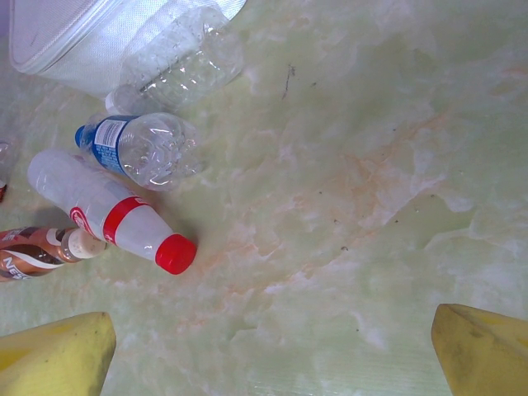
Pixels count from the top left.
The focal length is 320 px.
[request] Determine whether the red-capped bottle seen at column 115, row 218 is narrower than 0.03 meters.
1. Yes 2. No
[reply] 2
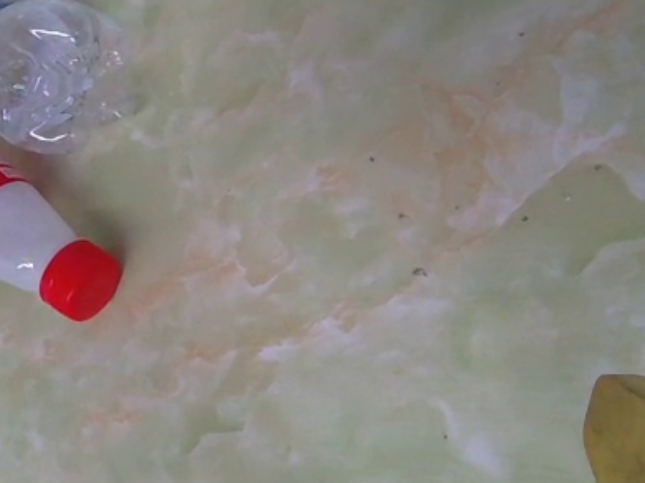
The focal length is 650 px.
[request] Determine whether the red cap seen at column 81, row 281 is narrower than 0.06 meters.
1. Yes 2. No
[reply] 1
